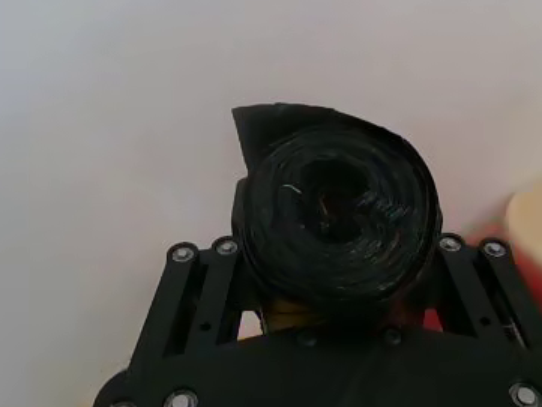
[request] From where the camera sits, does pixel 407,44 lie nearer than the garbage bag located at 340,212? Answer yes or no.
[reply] No
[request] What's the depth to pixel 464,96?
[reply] 39.8 centimeters
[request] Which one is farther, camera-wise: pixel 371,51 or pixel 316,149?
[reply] Pixel 371,51
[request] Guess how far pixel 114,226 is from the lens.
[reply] 31.5 centimeters
